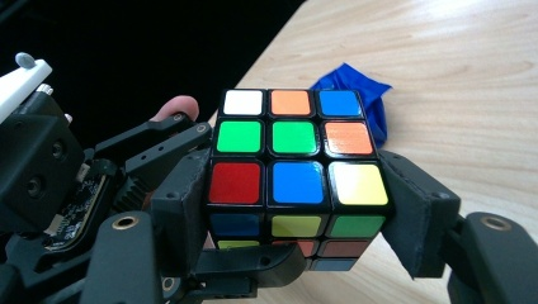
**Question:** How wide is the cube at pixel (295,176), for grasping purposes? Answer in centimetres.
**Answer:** 5.2 centimetres

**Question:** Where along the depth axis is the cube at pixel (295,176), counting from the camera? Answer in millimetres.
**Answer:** 81 millimetres

